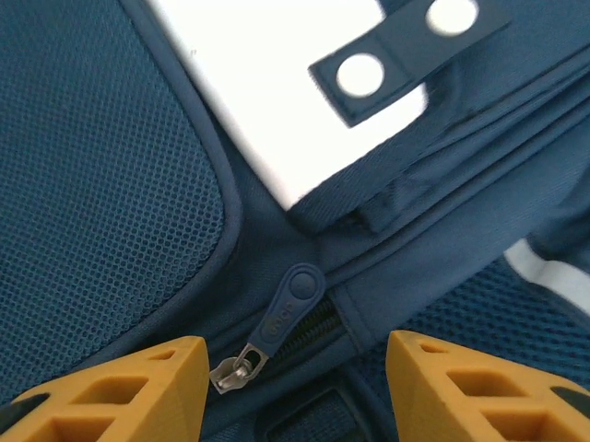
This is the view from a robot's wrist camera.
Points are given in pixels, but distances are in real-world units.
How far do you reckon pixel 179,422 is from pixel 392,335? Tell me briefly.
I'd say 0.052 metres.
Depth reading at pixel 523,395? Tell me briefly.
The depth is 0.061 metres.
Range to pixel 392,335? Tell me briefly.
It's roughly 0.088 metres from the lens.
i need the depth for pixel 499,368
Tell me briefly.
0.070 metres.
camera to pixel 179,422 distance pls
Tell me briefly.
Depth: 0.074 metres.
